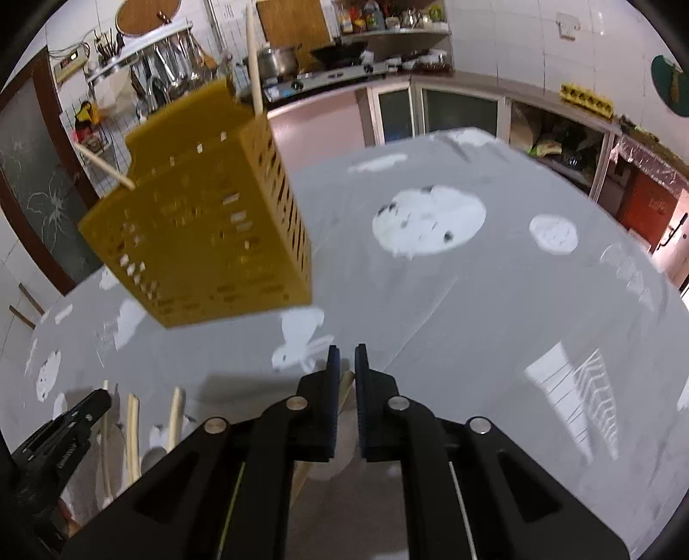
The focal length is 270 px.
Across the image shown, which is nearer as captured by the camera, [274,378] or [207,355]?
[274,378]

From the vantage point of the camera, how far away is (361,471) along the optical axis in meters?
0.114

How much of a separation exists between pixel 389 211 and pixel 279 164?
117 millimetres

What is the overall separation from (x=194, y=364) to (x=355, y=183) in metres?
0.249

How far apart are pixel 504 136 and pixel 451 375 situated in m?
1.284

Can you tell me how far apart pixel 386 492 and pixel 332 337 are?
0.103 metres

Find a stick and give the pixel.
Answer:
(344, 388)

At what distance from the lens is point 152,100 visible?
0.662m

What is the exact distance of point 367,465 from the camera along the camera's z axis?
0.116 meters

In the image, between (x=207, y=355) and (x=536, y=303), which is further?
(x=207, y=355)

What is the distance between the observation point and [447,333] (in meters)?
0.157

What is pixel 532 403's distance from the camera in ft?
0.372

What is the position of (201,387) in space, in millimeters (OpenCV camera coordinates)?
(-105, 76, 162)

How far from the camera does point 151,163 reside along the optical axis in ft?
0.536

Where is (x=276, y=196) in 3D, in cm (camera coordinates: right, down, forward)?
(-4.2, -5.3, 15.4)

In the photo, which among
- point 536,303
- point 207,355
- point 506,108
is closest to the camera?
point 536,303

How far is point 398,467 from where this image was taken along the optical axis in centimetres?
11.2

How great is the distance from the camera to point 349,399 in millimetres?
142
